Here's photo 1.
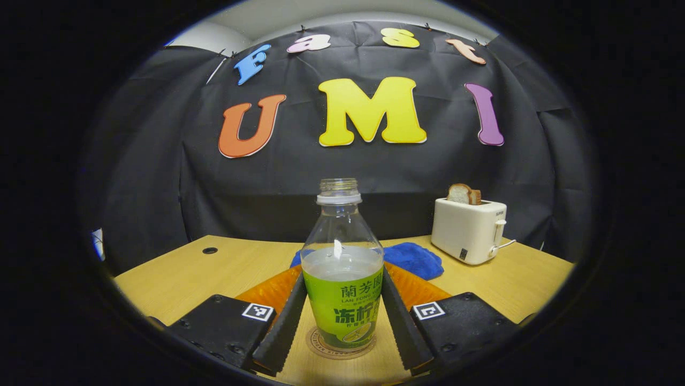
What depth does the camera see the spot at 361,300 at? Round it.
10 cm.

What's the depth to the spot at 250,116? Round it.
49 cm.

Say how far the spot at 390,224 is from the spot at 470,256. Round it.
25 cm.

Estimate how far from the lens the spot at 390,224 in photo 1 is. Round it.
47 cm.

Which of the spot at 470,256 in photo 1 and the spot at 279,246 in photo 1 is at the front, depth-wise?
The spot at 470,256 in photo 1.

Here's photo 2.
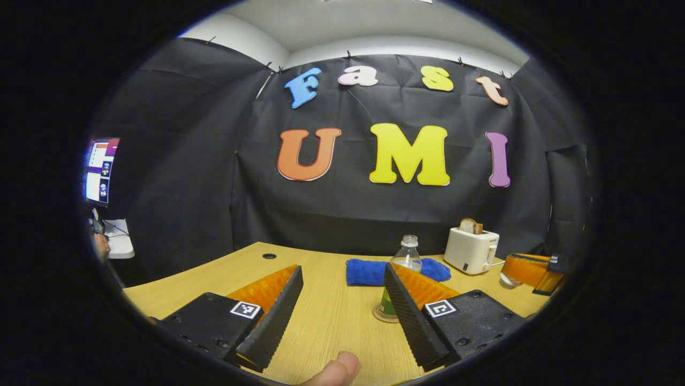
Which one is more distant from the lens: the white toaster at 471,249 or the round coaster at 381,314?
The white toaster.

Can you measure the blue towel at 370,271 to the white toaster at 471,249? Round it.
33 cm.

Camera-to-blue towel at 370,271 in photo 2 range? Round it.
45 cm.

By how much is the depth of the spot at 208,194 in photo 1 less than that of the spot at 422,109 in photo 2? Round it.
8 cm.

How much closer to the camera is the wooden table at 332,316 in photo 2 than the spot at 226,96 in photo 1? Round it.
25 cm.

